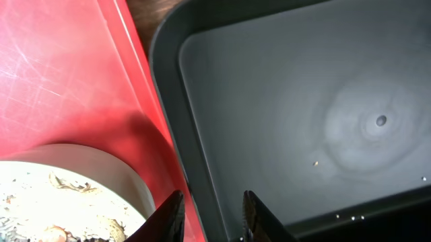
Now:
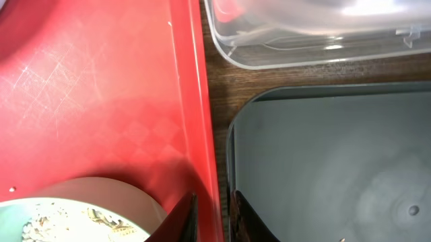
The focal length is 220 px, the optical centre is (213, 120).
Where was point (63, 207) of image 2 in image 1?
[26, 182]
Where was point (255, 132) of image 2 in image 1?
[203, 67]
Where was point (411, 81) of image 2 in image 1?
out of view
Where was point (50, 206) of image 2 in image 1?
[12, 182]
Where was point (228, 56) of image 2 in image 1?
out of view
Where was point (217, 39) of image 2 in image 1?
out of view
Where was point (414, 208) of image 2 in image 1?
[381, 118]
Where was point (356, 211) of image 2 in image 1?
[324, 132]
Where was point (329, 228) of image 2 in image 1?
[301, 154]
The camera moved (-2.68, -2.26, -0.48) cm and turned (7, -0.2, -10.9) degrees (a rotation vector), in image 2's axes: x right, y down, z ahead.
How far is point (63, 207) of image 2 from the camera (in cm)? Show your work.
Match in image 1: (26, 182)
Lens distortion: small
With the camera's turn undone = (26, 182) rotated by (-7, 0.2, 10.9) degrees = (10, 173)
Shift in x = 10 - 63 = -53 px
Pixels from centre = 10 - 213 = -203 px
Depth = (focal length · move right - pixels from centre · move ahead) / shift = (220 · (-2.68) - (-203) · (-0.48)) / (-53) = (-589.6 - 97.44) / (-53) = -687.04 / (-53) = 13.0 cm
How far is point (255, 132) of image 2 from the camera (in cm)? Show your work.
Match in image 1: (203, 67)
Lens distortion: small
With the camera's turn undone = (203, 67) rotated by (-7, 0.2, 10.9) degrees = (211, 94)
Shift in x = 211 - 255 = -44 px
Pixels from centre = 211 - 213 = -2 px
Depth = (focal length · move right - pixels from centre · move ahead) / shift = (220 · (-2.68) - (-2) · (-0.48)) / (-44) = (-589.6 - 0.96) / (-44) = -590.56 / (-44) = 13.4 cm
